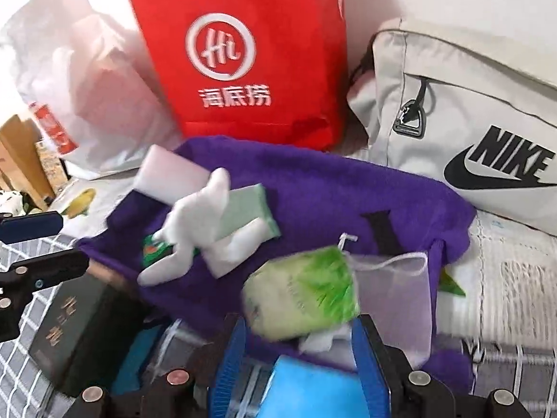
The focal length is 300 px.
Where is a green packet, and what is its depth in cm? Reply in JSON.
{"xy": [301, 293], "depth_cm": 21.2}
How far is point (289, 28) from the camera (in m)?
0.23
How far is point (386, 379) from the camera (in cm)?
7.7
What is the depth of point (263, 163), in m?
0.34
